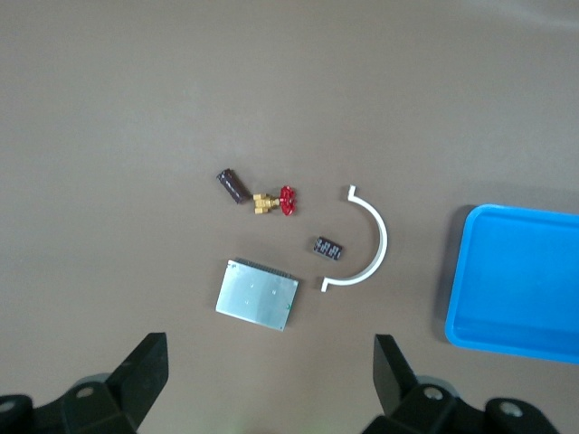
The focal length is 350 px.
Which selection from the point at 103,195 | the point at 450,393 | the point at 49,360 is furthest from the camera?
the point at 49,360

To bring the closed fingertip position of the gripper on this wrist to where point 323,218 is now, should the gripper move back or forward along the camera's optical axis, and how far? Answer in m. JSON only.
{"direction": "forward", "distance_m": 0.481}

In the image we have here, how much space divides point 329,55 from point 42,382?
85.4 centimetres

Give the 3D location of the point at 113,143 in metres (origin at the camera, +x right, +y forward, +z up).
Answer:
(-0.332, 0.647, 0.144)

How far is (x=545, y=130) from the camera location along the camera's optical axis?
1.994 ft

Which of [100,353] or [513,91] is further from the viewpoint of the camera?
[100,353]

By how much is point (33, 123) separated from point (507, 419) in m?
0.81

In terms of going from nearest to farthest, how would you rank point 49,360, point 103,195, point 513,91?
point 513,91, point 103,195, point 49,360

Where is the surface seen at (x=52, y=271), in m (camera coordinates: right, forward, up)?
(-0.470, 0.682, -0.100)

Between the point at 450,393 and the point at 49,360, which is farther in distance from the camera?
the point at 49,360

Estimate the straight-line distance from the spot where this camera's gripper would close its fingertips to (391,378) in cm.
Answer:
6.3

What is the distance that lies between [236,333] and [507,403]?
2.065 feet

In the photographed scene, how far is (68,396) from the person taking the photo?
105 mm

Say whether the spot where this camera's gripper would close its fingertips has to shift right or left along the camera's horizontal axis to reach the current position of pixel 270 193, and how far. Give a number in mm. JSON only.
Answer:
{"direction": "left", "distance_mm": 31}

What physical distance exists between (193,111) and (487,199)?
553mm

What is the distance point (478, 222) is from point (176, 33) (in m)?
0.64

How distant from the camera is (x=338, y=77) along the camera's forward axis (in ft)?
2.01

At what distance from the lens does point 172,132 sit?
639 mm

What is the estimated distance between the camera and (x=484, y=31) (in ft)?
1.95

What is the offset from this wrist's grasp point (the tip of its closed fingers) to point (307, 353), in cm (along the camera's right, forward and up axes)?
(3.9, 51.4, -19.6)

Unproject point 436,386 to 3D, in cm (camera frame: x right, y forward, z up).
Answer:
(4.4, 10.7, -5.1)

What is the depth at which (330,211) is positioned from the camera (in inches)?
25.30

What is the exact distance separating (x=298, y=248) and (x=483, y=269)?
34.3 centimetres

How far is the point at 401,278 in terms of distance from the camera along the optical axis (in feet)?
2.14

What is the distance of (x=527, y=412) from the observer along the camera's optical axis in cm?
9.3

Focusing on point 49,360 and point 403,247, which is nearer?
point 403,247

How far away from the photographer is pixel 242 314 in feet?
2.08
